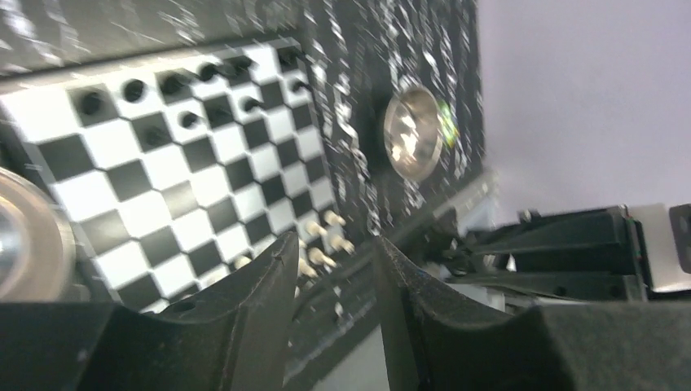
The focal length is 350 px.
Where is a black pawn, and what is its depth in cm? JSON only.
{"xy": [133, 90], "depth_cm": 28.0}
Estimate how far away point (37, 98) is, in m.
0.243
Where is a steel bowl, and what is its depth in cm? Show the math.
Position in the image: (411, 129)
Opposite edges: (408, 88), (416, 181)
Size in pixels = √((416 - 408)² + (181 - 88)²) = 93 px
Actual size ≈ 13.9 cm
Distance from the camera = focal length · actual size / size in pixels = 350 · 13.9 / 93 = 52.3 cm
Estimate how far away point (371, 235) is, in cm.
54.5
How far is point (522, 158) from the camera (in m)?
0.753
